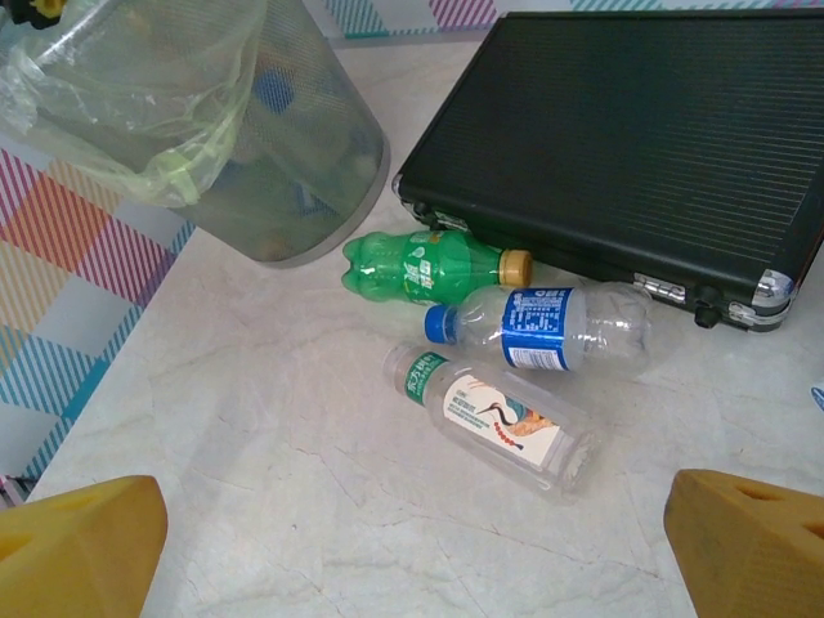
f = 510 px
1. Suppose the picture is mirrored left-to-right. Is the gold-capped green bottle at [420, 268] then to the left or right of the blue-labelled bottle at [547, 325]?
right
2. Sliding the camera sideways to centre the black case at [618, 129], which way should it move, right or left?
right
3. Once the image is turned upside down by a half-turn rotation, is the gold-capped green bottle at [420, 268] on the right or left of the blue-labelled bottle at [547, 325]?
right
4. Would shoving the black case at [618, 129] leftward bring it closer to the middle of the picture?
yes
